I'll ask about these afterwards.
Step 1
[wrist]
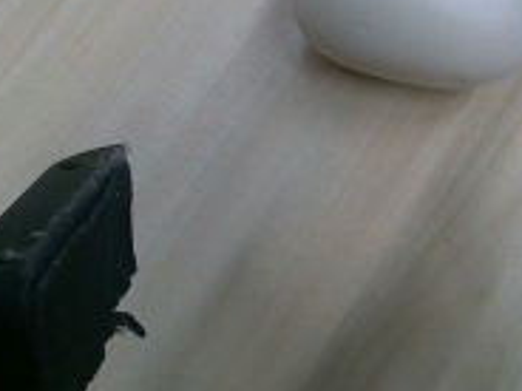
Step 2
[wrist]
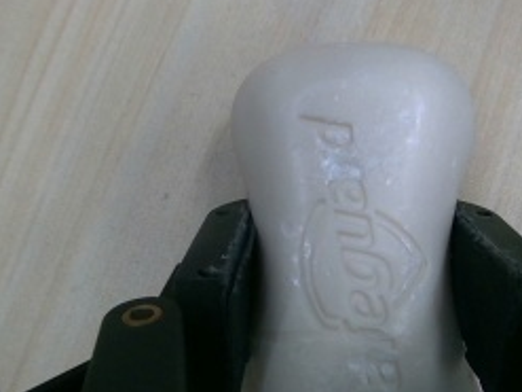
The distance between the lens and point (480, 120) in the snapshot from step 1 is 13.7 cm.
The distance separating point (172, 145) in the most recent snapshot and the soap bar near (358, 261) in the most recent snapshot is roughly 7.4 cm.
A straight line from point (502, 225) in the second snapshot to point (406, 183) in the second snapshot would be 2.3 cm long.
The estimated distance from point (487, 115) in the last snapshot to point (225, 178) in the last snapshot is 7.2 cm.
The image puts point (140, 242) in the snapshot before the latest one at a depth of 13.9 cm.
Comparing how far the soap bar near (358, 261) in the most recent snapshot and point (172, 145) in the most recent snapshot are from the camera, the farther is point (172, 145) in the most recent snapshot.
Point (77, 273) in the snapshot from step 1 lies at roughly 7.9 cm from the camera.
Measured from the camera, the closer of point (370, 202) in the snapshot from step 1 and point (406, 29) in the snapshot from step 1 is point (406, 29) in the snapshot from step 1.
